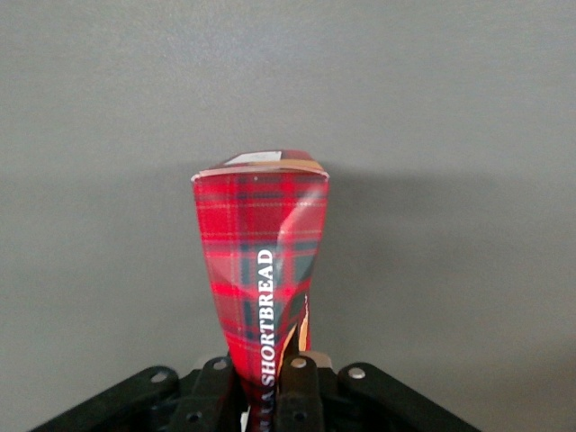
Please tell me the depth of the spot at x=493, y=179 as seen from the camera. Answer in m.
The depth is 0.273m.
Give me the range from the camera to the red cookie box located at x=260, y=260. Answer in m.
About 0.112m.
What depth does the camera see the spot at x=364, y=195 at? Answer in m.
Its depth is about 0.273m.
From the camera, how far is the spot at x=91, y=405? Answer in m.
Estimated at 0.096m.
